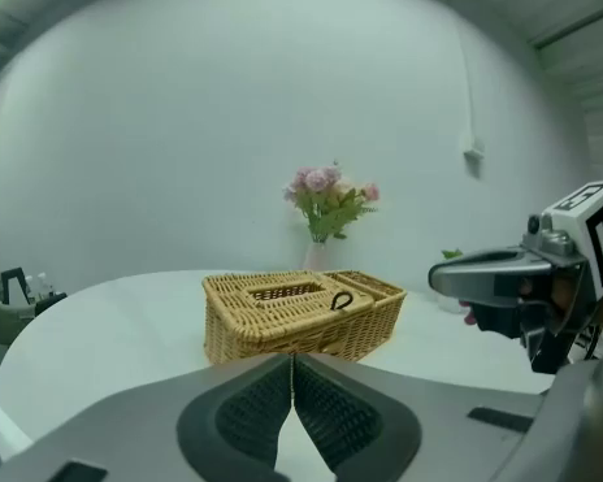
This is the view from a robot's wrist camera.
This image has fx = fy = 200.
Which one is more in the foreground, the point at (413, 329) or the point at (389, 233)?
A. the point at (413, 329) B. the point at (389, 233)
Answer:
A
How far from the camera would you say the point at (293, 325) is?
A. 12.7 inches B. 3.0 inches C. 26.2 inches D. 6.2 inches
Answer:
D
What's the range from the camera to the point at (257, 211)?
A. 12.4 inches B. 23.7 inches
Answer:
B
